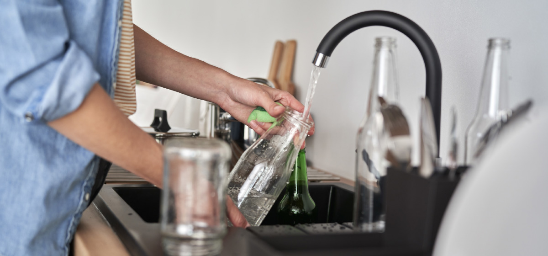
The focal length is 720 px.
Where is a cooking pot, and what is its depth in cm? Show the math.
Location: (166, 129)
Opposite edges: (140, 127), (197, 136)
Span in the image = √((197 - 140)² + (136 - 127)²) = 58 px
True span ≈ 14.3 cm
Distance from the camera = focal length × true span / span in the image = 720 × 14.3 / 58 = 177.5 cm
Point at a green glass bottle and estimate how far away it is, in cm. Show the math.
Location: (297, 197)
Opposite edges: (295, 224), (301, 149)
Span in the image = √((301 - 295)² + (224 - 149)²) = 75 px
True span ≈ 13.4 cm
Distance from the camera = focal length × true span / span in the image = 720 × 13.4 / 75 = 128.6 cm
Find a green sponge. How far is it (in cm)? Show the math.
Location: (261, 115)
Opposite edges: (247, 118), (282, 106)
Span in the image = √((282 - 247)² + (118 - 106)²) = 37 px
True span ≈ 6.7 cm
Distance from the camera = focal length × true span / span in the image = 720 × 6.7 / 37 = 130.4 cm
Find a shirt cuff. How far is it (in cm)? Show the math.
Location: (65, 87)
Opposite edges: (32, 121), (87, 56)
Span in the image = √((87 - 32)² + (121 - 56)²) = 85 px
True span ≈ 11.2 cm
Distance from the camera = focal length × true span / span in the image = 720 × 11.2 / 85 = 94.9 cm
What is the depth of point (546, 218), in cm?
81.3
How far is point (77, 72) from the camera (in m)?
0.953
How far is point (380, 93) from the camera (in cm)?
99.4
